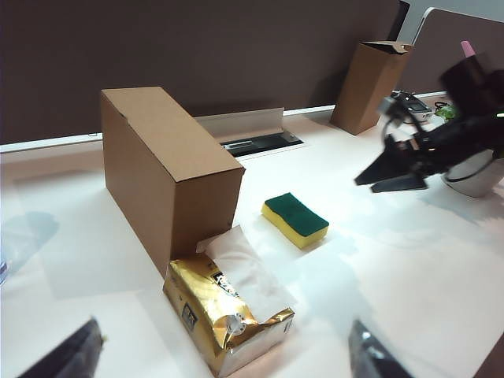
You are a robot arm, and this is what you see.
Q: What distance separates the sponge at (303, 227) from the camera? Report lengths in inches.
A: Its depth is about 23.4 inches.
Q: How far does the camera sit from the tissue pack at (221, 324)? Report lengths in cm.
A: The depth is 38.1 centimetres.
